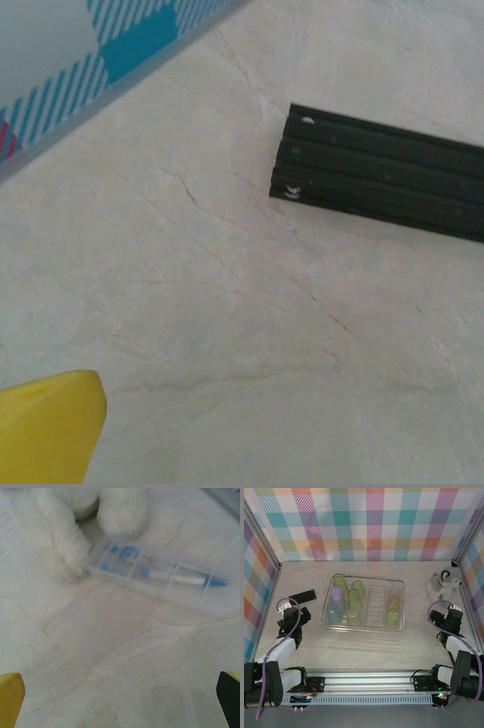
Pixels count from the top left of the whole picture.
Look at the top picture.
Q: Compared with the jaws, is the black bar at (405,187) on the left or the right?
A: Right
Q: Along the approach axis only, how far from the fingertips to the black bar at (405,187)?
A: 0.144 m
